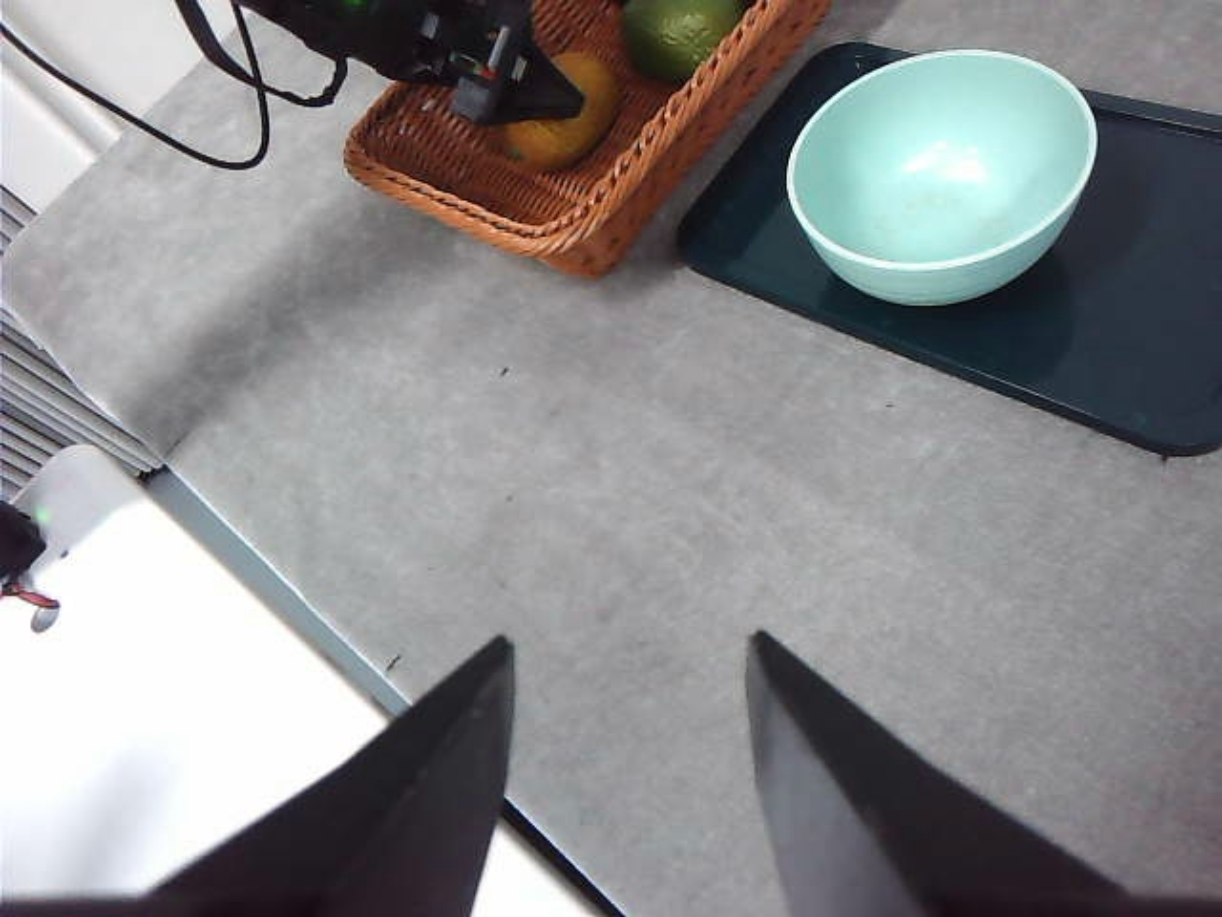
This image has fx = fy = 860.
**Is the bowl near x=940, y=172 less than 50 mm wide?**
No.

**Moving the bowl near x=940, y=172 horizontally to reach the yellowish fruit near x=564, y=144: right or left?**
Left.

